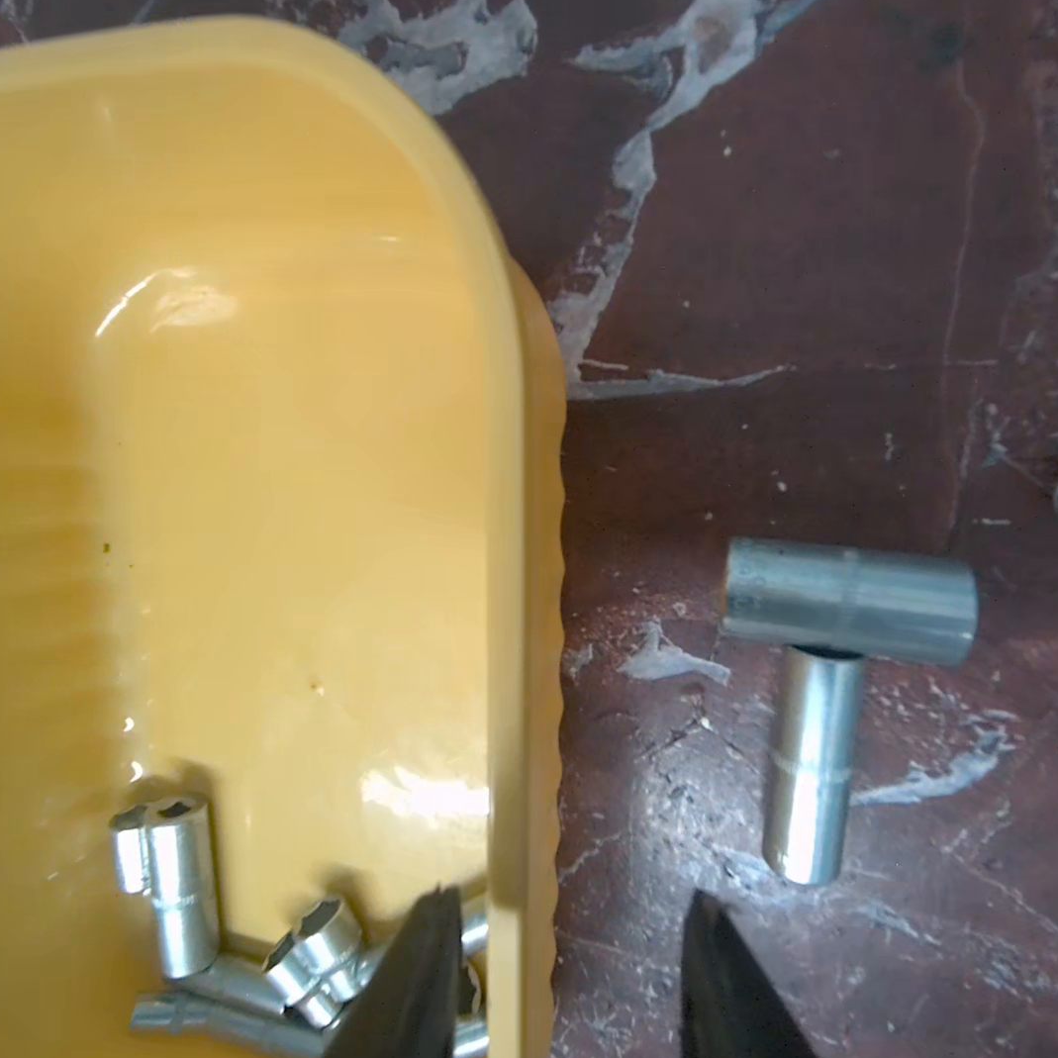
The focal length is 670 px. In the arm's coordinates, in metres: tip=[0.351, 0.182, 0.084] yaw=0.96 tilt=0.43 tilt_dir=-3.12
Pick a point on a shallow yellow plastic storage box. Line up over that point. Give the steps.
Shallow yellow plastic storage box: at (165, 390)
Going straight down, the gripper lands at: (645, 730)
Error right in the image: about -0.135 m
Error up in the image: about 0.079 m
Image right, in the arm's axes = (cos(yaw), sin(yaw)) = (cos(0.96), sin(0.96)) = (0.574, 0.819)
Image up, in the arm's axes = (-sin(yaw), cos(yaw)) = (-0.819, 0.574)
Move = error right * image right + error up * image up = -0.135 * (0.574, 0.819) + 0.079 * (-0.819, 0.574) = (-0.142, -0.065) m
Target = tip + move = (0.351, 0.182) + (-0.142, -0.065) = (0.209, 0.117) m
Distance to move = sqrt((-0.142)^2 + (-0.065)^2) = 0.156 m
Lined up before moving (within 0.02 m)? 0.156 >= 0.02, so no
